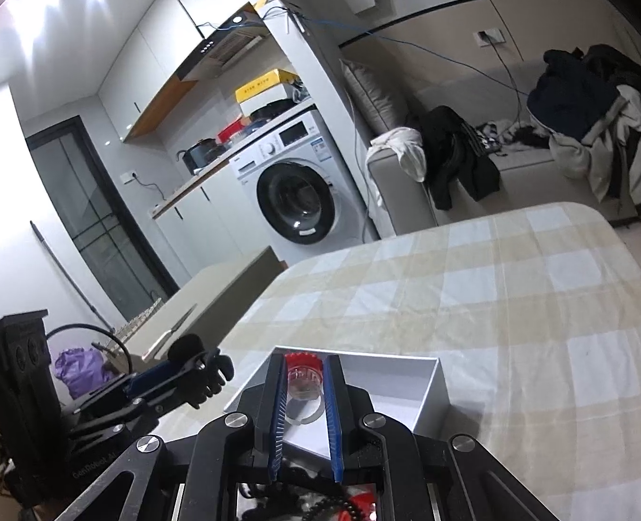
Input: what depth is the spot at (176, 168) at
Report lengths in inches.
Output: about 95.3 inches
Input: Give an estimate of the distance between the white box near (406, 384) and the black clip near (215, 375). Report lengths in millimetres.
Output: about 156 millimetres
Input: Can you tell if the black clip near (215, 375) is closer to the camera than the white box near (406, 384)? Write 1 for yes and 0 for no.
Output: 1
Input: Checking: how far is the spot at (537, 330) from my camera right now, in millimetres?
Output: about 225 millimetres
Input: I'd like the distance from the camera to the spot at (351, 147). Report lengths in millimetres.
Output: about 1292 millimetres
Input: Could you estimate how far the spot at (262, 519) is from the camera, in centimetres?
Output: about 16.8 centimetres
